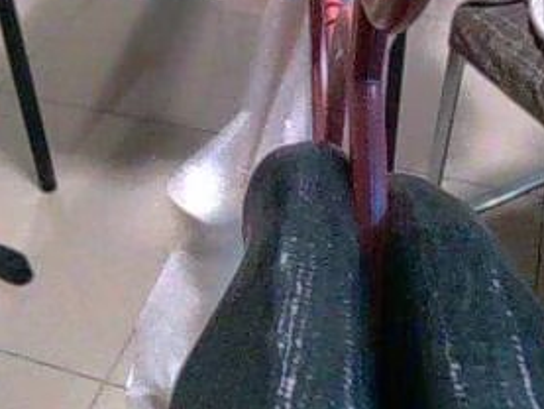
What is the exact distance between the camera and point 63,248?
1266 mm

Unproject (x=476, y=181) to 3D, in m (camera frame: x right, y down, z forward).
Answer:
(0.357, -0.040, 1.384)

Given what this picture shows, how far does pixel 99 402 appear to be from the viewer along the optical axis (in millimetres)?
1077

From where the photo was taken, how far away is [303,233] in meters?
0.076

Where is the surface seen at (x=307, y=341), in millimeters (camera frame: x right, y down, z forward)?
(3, 11, 64)

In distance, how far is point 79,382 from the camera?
109.8 centimetres

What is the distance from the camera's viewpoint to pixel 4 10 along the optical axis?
114.2 centimetres

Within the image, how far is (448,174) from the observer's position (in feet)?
4.608

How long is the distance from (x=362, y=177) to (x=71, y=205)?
1.297m

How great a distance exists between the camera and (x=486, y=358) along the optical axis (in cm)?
6.3

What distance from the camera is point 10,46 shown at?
3.883 ft

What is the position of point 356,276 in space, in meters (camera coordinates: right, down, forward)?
(0.008, 0.006, 0.073)

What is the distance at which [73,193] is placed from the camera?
1.352 metres

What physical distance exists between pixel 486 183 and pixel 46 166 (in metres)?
0.750
